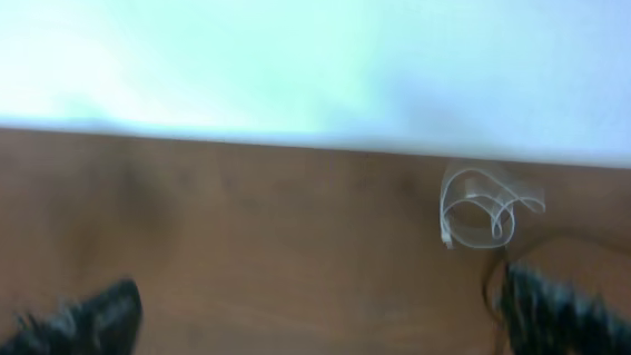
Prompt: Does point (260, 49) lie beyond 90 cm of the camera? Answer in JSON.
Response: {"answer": false}

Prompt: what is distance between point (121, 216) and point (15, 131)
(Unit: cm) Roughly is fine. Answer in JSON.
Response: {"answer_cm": 38}

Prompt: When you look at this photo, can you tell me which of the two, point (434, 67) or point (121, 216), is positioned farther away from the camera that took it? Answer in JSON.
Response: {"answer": "point (121, 216)"}

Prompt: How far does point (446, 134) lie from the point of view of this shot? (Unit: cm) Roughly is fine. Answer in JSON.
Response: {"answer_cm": 66}

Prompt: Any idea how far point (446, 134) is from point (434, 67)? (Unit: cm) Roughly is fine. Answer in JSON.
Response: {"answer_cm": 15}

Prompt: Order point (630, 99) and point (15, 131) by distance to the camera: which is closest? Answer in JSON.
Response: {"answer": "point (630, 99)"}

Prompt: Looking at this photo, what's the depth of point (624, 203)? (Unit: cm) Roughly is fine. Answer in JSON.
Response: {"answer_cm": 64}

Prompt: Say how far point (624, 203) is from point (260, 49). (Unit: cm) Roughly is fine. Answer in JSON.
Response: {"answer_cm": 68}

